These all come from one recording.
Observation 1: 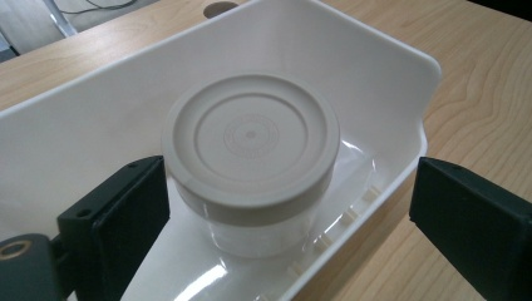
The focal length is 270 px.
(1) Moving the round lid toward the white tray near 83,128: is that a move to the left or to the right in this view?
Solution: left
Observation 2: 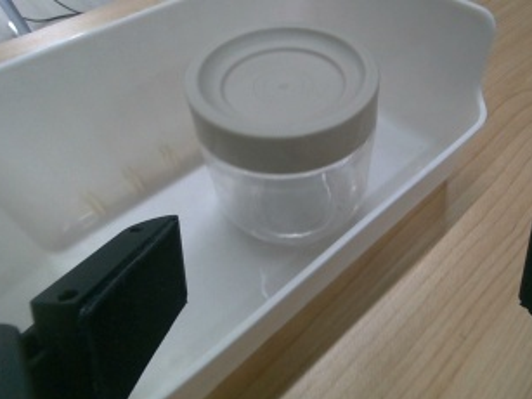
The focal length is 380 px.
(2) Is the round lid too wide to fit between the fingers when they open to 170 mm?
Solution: no
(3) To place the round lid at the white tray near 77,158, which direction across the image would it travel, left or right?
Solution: left
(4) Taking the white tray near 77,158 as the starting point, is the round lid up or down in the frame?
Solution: up
